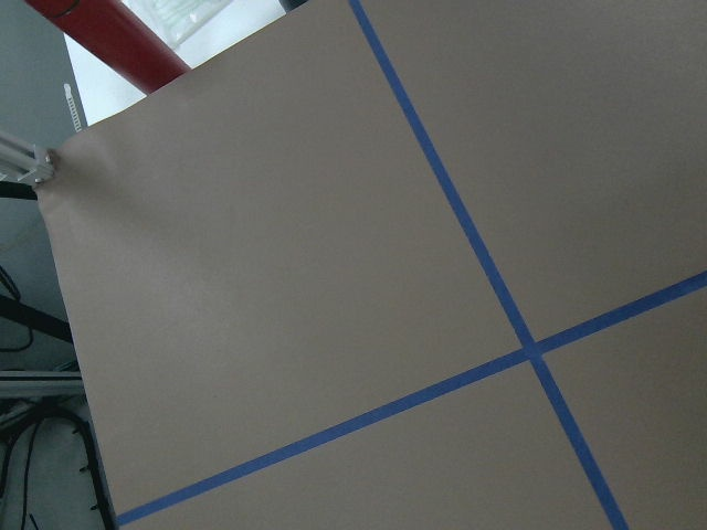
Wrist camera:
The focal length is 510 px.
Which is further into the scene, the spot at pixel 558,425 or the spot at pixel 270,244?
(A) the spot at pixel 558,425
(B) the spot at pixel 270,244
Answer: B
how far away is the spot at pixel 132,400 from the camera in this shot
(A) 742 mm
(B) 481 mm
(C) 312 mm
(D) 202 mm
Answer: B
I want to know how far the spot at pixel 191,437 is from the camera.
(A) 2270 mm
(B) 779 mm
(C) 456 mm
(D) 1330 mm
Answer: C
